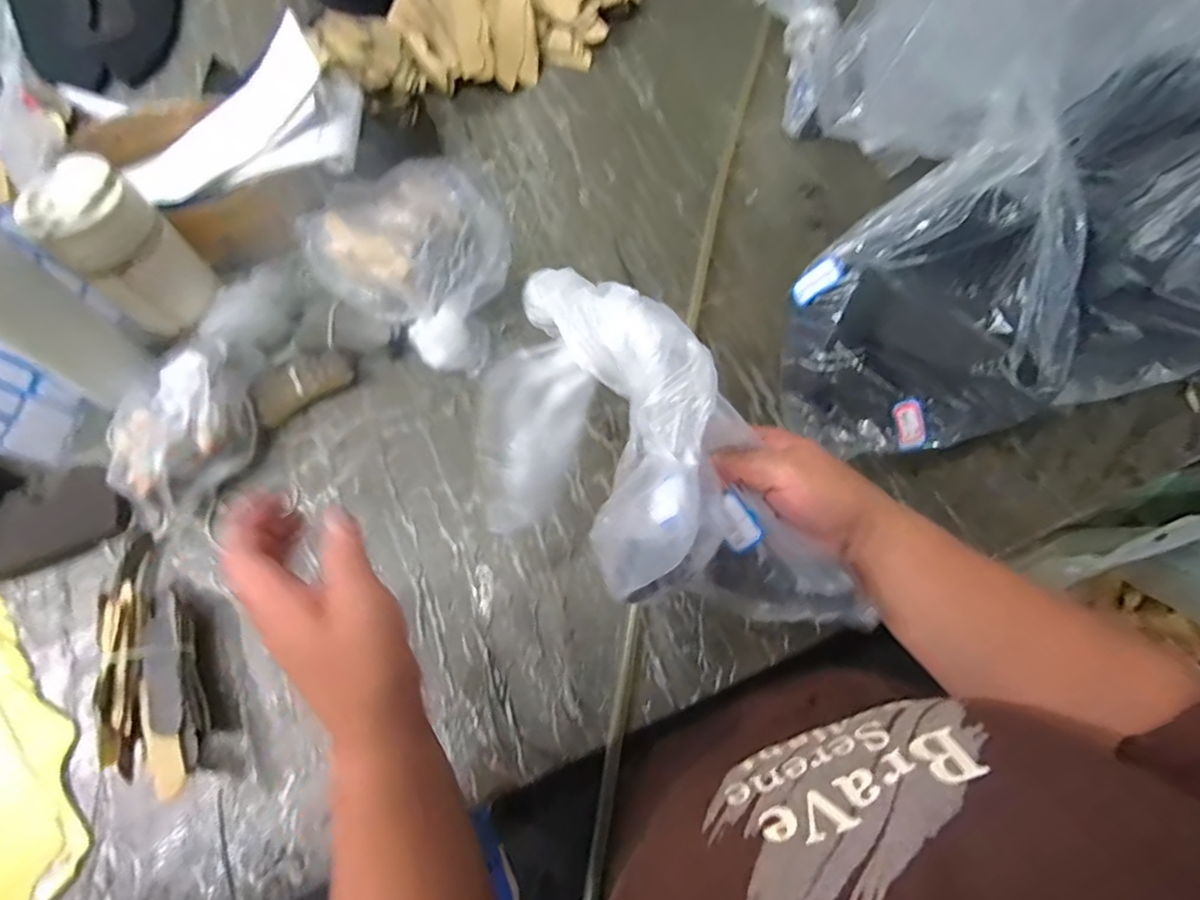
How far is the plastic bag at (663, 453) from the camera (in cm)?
35.3
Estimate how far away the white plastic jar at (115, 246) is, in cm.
49.6
